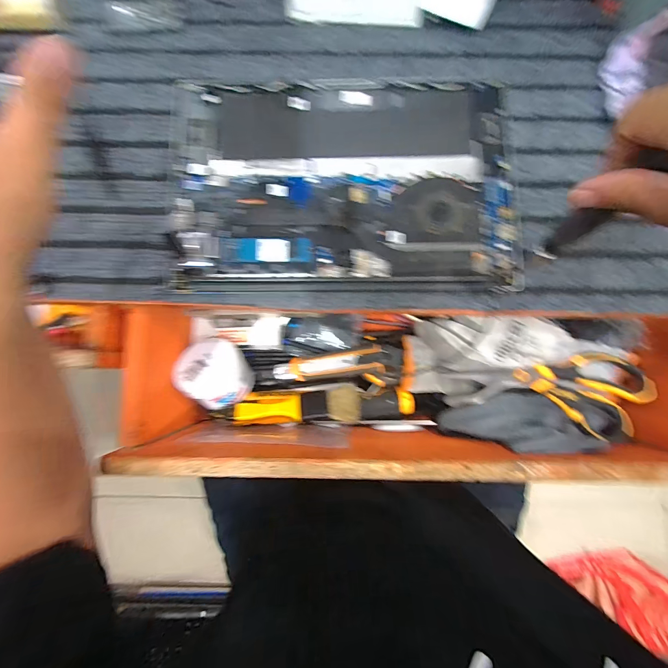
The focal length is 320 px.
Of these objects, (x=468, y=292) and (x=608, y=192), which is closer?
(x=608, y=192)

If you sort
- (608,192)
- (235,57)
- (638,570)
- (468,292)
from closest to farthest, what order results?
(608,192)
(468,292)
(235,57)
(638,570)

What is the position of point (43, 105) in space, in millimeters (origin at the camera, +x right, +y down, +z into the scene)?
(-159, -126, 174)

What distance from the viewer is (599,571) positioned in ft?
3.093

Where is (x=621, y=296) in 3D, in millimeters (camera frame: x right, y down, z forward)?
(274, -36, 302)

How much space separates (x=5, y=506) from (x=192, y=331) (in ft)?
0.849

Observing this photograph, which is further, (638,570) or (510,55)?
(638,570)

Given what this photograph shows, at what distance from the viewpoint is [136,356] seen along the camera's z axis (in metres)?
0.331

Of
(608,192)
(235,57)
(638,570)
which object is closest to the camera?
(608,192)

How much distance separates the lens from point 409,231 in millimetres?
297

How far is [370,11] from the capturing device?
331 mm

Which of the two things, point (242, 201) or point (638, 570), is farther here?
point (638, 570)

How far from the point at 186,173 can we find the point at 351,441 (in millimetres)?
326

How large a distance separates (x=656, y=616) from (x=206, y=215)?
1312 mm

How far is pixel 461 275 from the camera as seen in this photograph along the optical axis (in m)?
0.296

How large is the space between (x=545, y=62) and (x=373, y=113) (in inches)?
7.30

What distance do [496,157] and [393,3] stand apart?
0.194 meters

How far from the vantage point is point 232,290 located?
0.304 metres

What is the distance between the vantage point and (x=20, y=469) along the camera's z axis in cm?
22.2

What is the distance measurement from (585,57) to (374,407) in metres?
0.439

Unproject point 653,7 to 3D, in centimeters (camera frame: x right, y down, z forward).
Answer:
(29.0, -29.6, 28.9)

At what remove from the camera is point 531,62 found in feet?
1.076

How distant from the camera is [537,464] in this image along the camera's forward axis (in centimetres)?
29.0
